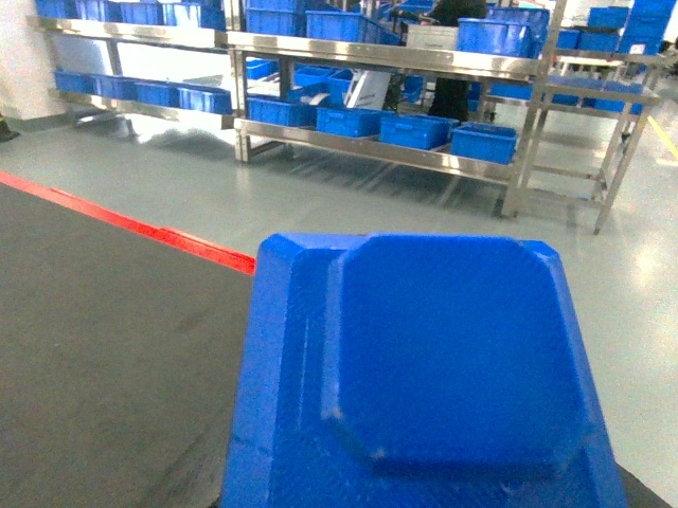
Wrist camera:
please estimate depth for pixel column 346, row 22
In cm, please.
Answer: 246.9 centimeters
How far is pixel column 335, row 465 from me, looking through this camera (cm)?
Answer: 6.3 centimeters
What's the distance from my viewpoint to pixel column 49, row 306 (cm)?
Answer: 44.1 centimeters
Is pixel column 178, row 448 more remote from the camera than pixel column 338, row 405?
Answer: Yes
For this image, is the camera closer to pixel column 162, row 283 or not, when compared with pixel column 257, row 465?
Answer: No
